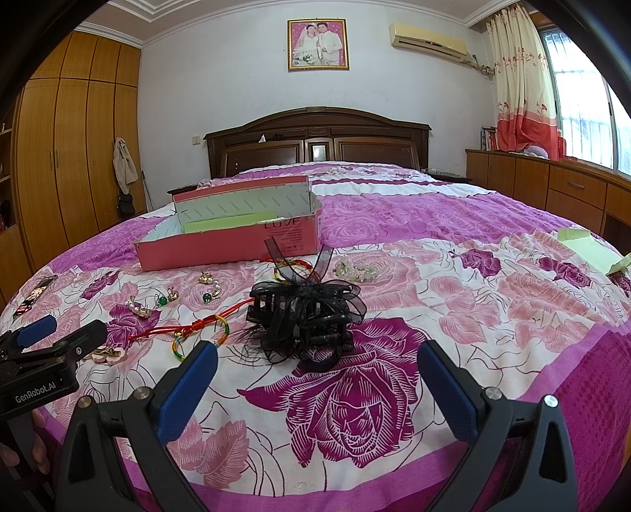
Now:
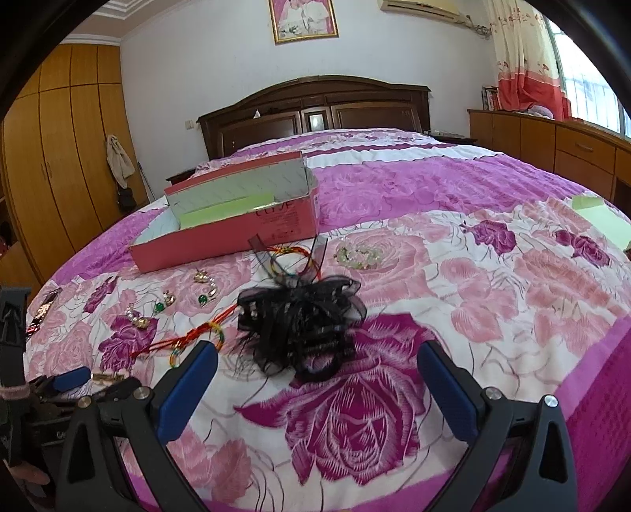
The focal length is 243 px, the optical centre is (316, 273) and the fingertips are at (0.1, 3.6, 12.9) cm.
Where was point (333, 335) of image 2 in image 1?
[336, 328]
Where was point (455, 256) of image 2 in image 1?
[444, 275]
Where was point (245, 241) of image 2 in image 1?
[249, 251]
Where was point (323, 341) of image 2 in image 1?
[328, 332]
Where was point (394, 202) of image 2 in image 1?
[389, 229]
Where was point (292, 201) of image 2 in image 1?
[298, 218]
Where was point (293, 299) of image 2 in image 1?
[302, 295]
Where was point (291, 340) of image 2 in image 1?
[300, 328]
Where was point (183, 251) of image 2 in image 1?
[187, 254]
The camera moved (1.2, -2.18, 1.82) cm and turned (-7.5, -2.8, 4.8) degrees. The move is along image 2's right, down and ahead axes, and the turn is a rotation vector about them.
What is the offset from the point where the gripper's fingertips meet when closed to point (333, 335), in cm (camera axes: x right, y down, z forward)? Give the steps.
In image 1: (336, 328)
Lens distortion: small
Corrected for the turn = (336, 328) rotated by (7.5, 2.8, -4.8) degrees = (351, 293)
Parallax in y = 293 - 335 = -42 px
Pixels from centre = 293 - 273 = 20 px
Depth = (focal length * move down - pixels from centre * move ahead) / parallax = (243 * (-2.18) - 20 * 1.82) / (-42) = (-529.74 - 36.4) / (-42) = -566.14 / (-42) = 13.5 cm
Right of the camera = (x - centre x) * depth / focal length = (333 - 316) * 13.5 / 243 = 0.9 cm
Down from the camera = (y - centre y) * depth / focal length = (335 - 273) * 13.5 / 243 = 3.4 cm
From the fingertips = (right, down, depth) - fingertips = (0.9, 3.4, 13.5) - (0.1, 3.6, 12.9) = (0.8, -0.2, 0.6) cm
Would the fingertips close on that exact spot? maybe
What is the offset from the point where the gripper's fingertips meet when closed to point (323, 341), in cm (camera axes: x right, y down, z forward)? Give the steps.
In image 1: (328, 332)
Lens distortion: small
Corrected for the turn = (328, 332) rotated by (7.5, 2.8, -4.8) degrees = (343, 298)
Parallax in y = 298 - 341 = -43 px
Pixels from centre = 298 - 273 = 25 px
Depth = (focal length * move down - pixels from centre * move ahead) / parallax = (243 * (-2.18) - 25 * 1.82) / (-43) = (-529.74 - 45.5) / (-43) = -575.24 / (-43) = 13.4 cm
Right of the camera ≈ 0.4 cm
Down from the camera ≈ 3.9 cm
From the fingertips = (right, down, depth) - fingertips = (0.4, 3.9, 13.4) - (0.1, 3.6, 12.9) = (0.3, 0.3, 0.5) cm
Would the fingertips close on that exact spot? yes
